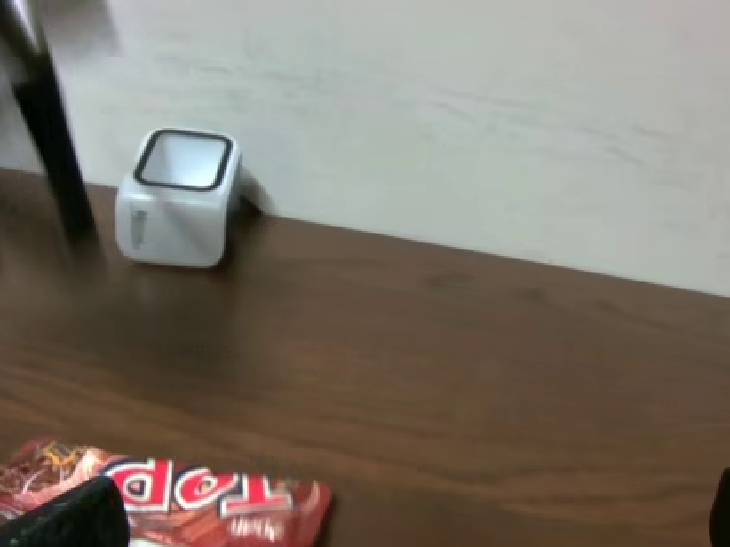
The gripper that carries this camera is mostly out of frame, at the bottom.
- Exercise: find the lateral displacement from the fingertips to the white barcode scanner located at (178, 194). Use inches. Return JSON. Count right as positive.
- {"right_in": -7.4}
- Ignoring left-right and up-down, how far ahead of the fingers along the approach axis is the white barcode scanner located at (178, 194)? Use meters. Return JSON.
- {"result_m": 0.384}
